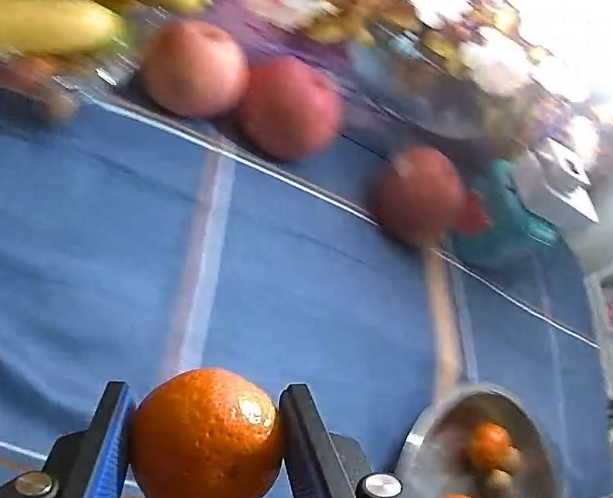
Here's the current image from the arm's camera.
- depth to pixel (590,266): 28.4 in
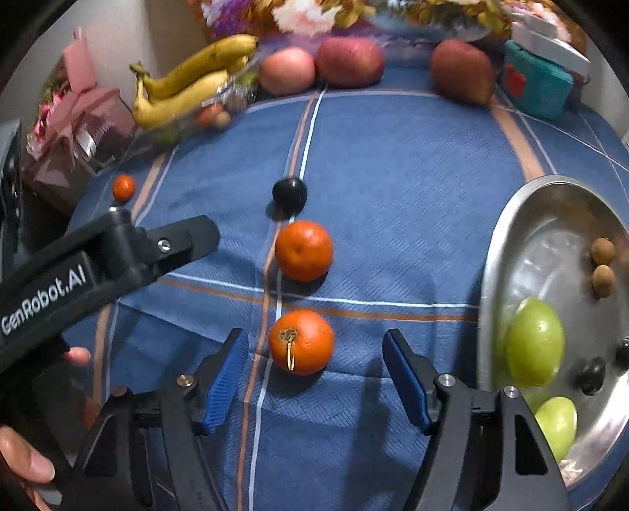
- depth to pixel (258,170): 7.9 in
